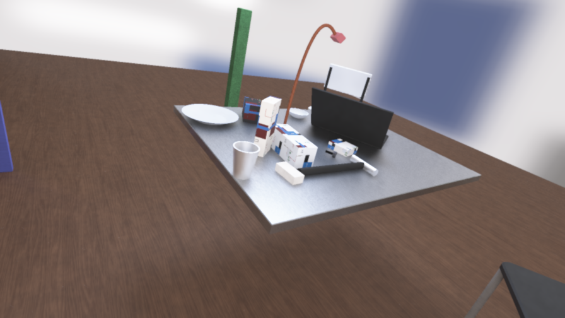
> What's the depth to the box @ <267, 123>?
89.2 cm
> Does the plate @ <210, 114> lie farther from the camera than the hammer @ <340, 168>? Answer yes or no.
yes
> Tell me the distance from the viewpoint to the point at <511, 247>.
214.8 cm
